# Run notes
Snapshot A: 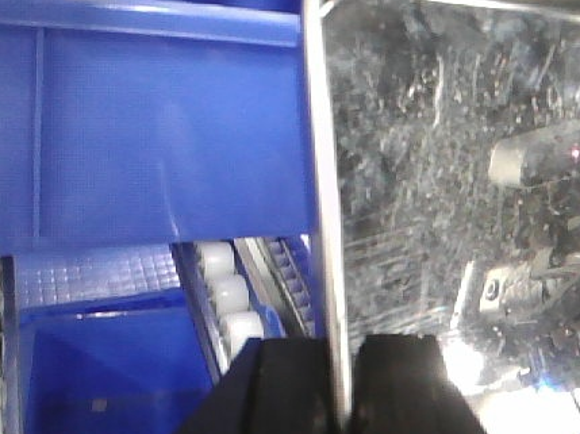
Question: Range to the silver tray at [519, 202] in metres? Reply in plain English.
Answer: Seen from the camera, the silver tray at [519, 202] lies at a depth of 0.179 metres.

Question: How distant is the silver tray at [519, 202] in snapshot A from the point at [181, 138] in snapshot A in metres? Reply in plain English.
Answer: Between the point at [181, 138] in snapshot A and the silver tray at [519, 202] in snapshot A, the distance is 0.273 metres.

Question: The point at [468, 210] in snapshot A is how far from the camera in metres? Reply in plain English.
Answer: The depth of the point at [468, 210] in snapshot A is 0.171 metres.

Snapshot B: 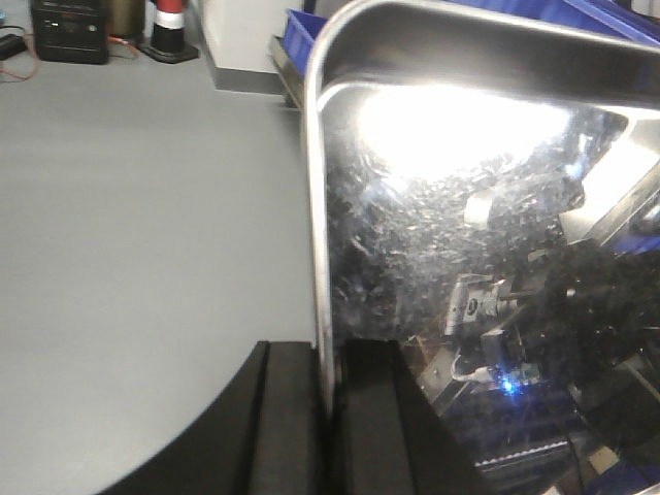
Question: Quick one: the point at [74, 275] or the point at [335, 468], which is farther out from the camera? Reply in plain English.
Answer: From the camera's viewpoint, the farther of the point at [335, 468] and the point at [74, 275] is the point at [74, 275].

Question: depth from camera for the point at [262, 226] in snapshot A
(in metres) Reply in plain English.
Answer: Relative to the camera, the point at [262, 226] in snapshot A sits at a depth of 0.487 metres.

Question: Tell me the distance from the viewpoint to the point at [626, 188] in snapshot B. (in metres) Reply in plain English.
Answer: The depth at the point at [626, 188] in snapshot B is 0.226 metres.

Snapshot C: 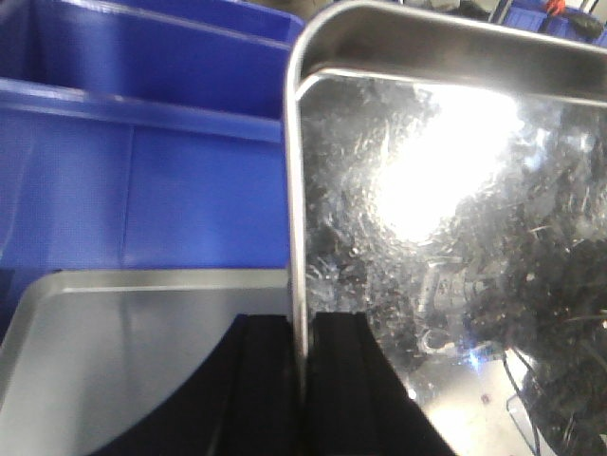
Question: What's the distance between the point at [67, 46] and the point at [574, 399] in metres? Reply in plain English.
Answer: The actual distance between the point at [67, 46] and the point at [574, 399] is close to 0.628 metres.

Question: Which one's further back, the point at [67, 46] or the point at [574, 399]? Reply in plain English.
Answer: Of the point at [67, 46] and the point at [574, 399], the one sitting further away is the point at [67, 46].

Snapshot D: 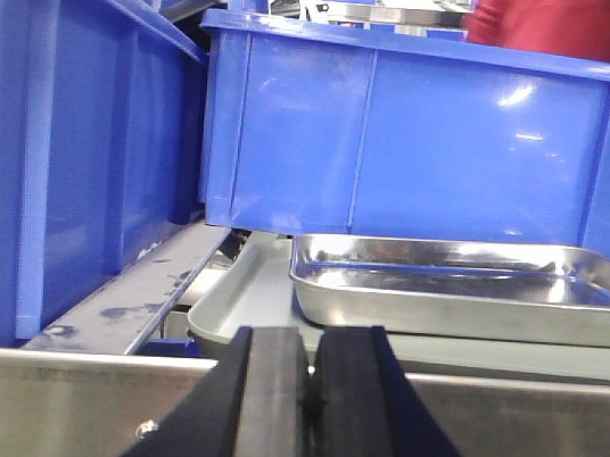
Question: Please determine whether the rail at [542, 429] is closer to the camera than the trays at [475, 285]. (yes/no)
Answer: yes

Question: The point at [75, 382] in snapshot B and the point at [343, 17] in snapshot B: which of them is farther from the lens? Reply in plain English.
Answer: For the point at [75, 382] in snapshot B versus the point at [343, 17] in snapshot B, the deeper object is the point at [75, 382] in snapshot B.

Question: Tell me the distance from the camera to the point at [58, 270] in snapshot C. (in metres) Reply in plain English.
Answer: From where the picture was taken, the point at [58, 270] in snapshot C is about 0.402 metres away.

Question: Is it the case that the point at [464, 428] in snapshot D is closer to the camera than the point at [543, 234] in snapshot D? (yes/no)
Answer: yes

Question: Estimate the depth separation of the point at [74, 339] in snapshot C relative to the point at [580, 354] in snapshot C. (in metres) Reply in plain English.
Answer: The difference in camera distance, the point at [74, 339] in snapshot C minus the point at [580, 354] in snapshot C, is 0.159 metres.

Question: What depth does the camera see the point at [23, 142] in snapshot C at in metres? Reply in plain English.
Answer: Measured from the camera, the point at [23, 142] in snapshot C is 0.325 metres away.

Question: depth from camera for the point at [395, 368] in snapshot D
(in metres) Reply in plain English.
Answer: In camera coordinates, the point at [395, 368] in snapshot D has a depth of 0.094 metres.

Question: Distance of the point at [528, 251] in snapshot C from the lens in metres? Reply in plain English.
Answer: Seen from the camera, the point at [528, 251] in snapshot C lies at a depth of 0.186 metres.

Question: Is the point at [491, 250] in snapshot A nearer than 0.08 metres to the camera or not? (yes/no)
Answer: no

